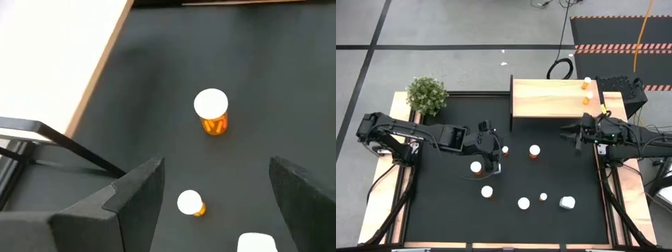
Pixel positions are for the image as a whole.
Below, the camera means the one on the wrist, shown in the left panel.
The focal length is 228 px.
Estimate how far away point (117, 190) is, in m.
0.071
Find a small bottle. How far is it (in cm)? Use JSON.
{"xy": [192, 202], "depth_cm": 26.2}
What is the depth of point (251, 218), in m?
0.300
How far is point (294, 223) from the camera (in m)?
0.084
